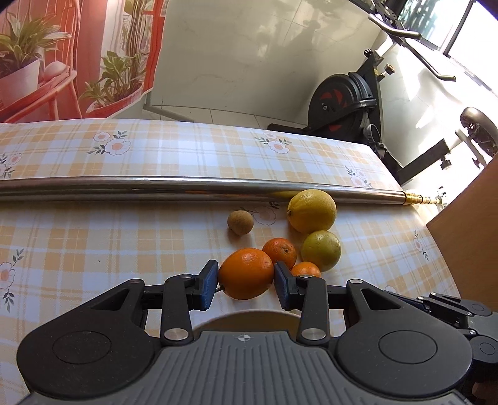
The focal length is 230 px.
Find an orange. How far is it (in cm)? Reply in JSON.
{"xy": [246, 273], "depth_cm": 13.2}
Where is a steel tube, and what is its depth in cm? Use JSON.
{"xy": [156, 187], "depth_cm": 24.0}
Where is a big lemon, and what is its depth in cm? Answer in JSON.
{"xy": [312, 211], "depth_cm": 26.1}
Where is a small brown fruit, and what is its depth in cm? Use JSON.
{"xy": [240, 222], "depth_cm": 25.1}
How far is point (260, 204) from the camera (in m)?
0.303
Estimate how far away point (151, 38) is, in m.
0.722
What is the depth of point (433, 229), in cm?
42.9
